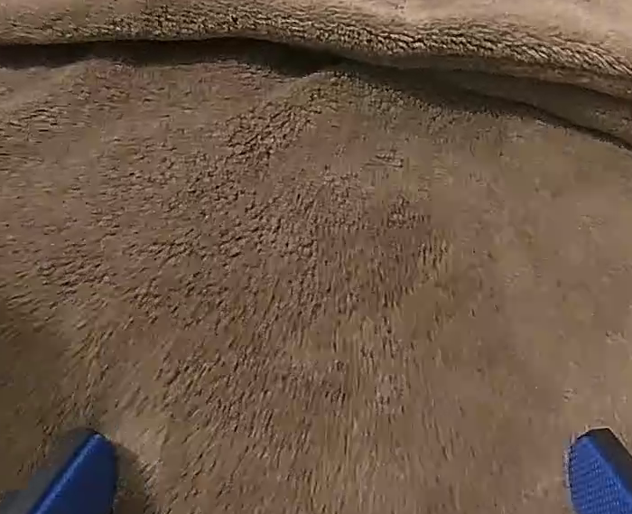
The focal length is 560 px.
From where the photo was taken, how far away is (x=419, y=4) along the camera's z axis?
0.132 metres

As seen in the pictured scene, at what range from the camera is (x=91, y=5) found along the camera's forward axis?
14.2cm

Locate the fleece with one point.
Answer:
(331, 253)

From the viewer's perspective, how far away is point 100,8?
14.1 centimetres

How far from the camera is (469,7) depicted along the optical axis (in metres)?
0.130

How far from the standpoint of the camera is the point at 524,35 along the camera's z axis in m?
0.125

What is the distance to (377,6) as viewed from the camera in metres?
0.131
